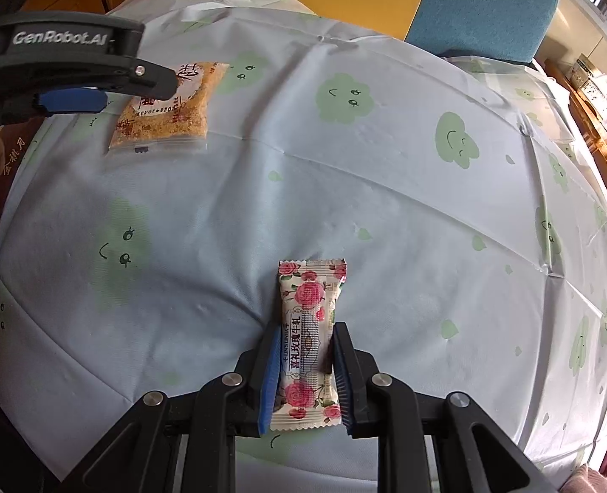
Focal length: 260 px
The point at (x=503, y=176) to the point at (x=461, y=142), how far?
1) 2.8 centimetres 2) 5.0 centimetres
2

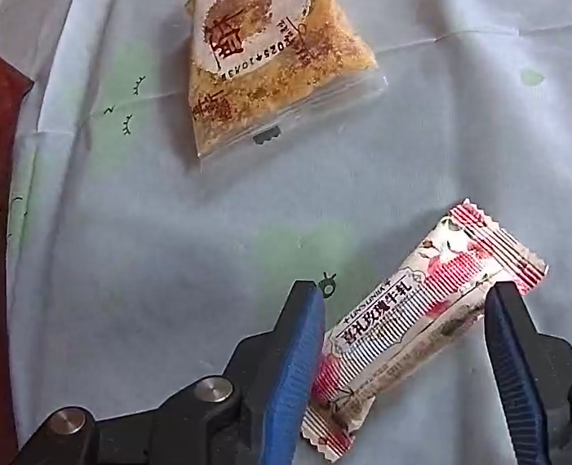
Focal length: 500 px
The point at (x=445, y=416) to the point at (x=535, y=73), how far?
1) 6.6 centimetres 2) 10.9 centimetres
2

